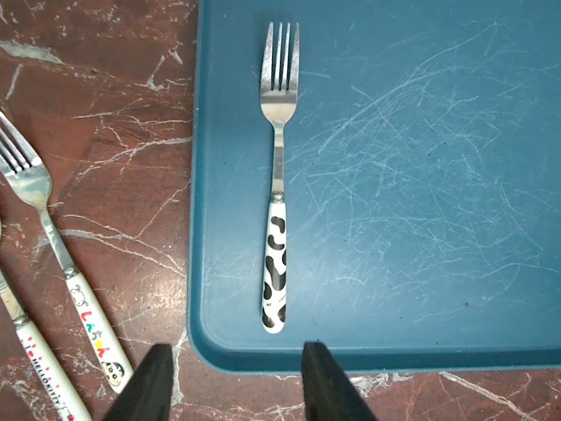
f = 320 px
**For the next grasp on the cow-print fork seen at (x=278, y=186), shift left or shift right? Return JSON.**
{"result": "right"}

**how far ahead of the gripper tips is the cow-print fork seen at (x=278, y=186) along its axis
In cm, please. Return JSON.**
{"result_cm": 11.4}

